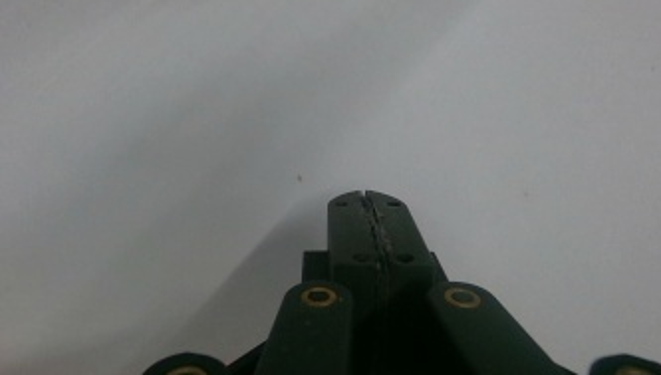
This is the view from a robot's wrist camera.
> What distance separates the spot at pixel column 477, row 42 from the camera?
~14.7cm.
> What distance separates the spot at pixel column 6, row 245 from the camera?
~11.2cm.
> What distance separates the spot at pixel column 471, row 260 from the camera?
~12.1cm.
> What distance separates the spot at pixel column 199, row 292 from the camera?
~11.2cm.
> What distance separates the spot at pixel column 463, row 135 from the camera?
~13.5cm.
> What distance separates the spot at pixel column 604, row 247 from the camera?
~12.6cm.
